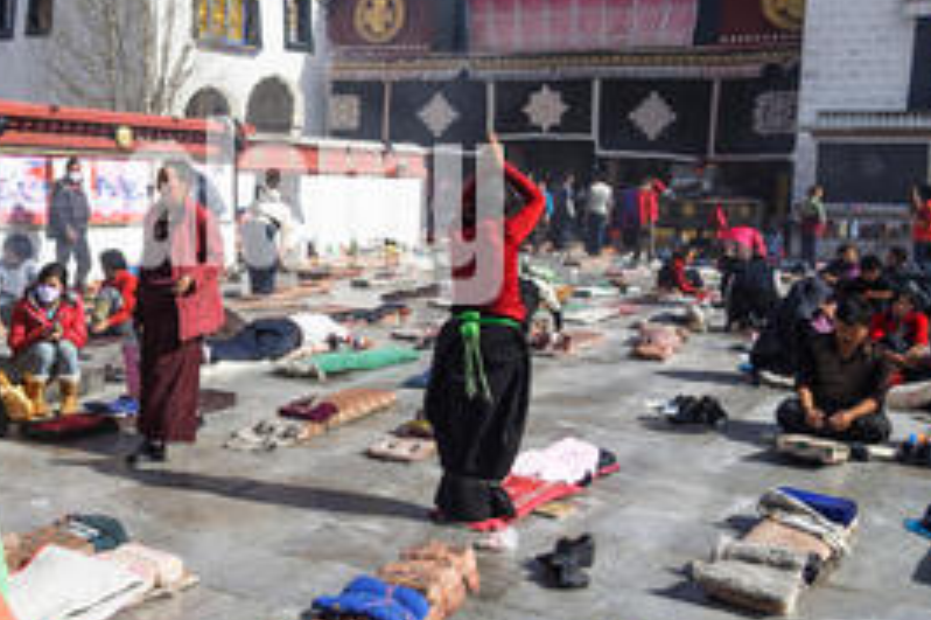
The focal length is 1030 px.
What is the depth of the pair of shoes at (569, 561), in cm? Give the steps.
Opposite edges: (535, 561), (594, 561)
Real size ≈ 26.3 cm
Size in the image = 594 − 535 = 59 px
Depth = focal length × real size / size in the image = 1030 × 26.3 / 59 = 459.1 cm
